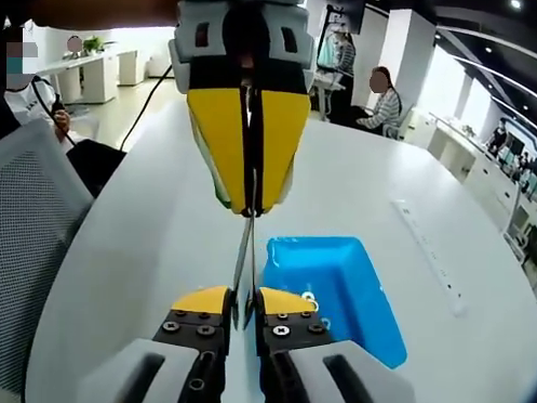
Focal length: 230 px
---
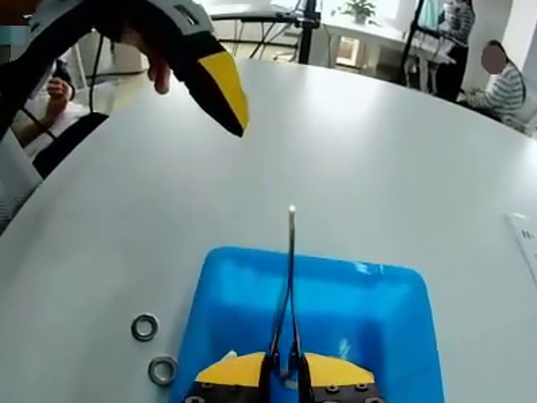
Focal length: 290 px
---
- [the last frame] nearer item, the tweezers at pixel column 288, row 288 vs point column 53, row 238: the tweezers at pixel column 288, row 288
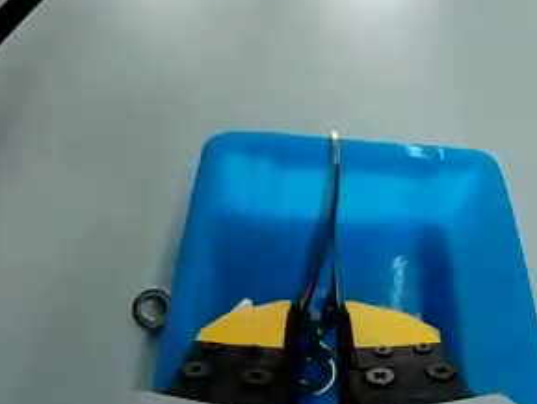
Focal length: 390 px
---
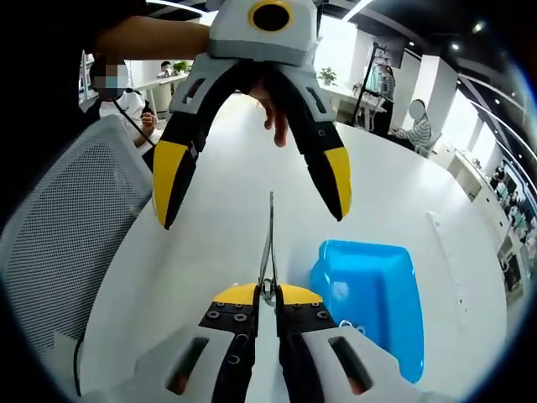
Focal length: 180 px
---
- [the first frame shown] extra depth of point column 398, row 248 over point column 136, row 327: 18 centimeters
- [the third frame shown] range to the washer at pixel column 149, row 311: 17 centimeters
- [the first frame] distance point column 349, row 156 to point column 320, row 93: 186 centimeters
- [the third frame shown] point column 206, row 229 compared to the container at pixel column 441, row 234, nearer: point column 206, row 229
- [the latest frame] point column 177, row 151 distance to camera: 9 centimeters
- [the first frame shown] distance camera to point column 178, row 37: 9 centimeters
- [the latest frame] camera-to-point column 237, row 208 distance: 25 centimeters
